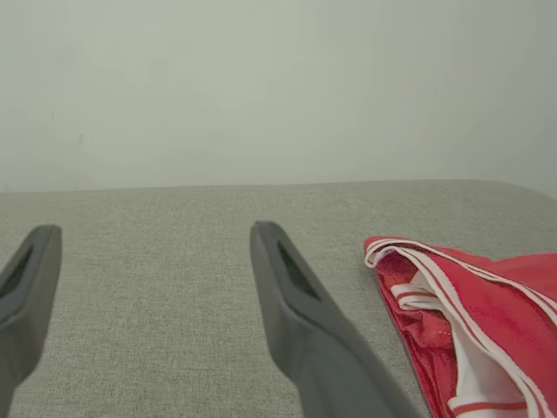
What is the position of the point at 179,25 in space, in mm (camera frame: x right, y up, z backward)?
(-120, 224, -563)

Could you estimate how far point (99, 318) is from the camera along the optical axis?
0.273 m

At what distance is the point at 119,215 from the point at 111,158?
0.254 m

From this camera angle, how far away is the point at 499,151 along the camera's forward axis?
0.695m

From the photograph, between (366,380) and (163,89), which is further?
(163,89)

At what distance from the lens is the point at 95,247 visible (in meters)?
0.343

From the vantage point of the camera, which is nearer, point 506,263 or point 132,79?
point 506,263

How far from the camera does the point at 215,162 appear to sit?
64.6cm

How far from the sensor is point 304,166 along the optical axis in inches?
26.27

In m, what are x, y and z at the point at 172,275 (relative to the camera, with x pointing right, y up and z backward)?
(-0.073, -0.046, -0.317)

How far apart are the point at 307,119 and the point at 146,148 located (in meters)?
0.216

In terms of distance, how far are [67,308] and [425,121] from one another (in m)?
0.530

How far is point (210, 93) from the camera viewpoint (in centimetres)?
60.4

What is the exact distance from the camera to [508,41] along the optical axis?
0.635 meters

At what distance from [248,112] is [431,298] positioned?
398 millimetres

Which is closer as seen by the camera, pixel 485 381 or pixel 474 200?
pixel 485 381

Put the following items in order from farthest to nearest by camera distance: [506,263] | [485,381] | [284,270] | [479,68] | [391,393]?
[479,68], [506,263], [485,381], [284,270], [391,393]

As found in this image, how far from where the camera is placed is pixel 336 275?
1.093 feet

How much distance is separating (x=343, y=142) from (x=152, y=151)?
255 millimetres

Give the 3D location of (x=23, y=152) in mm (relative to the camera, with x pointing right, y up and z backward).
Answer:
(-350, 82, -595)

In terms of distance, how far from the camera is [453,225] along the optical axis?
16.62 inches

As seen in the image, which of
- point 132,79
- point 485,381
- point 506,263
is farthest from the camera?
point 132,79

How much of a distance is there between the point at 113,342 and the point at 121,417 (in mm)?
51
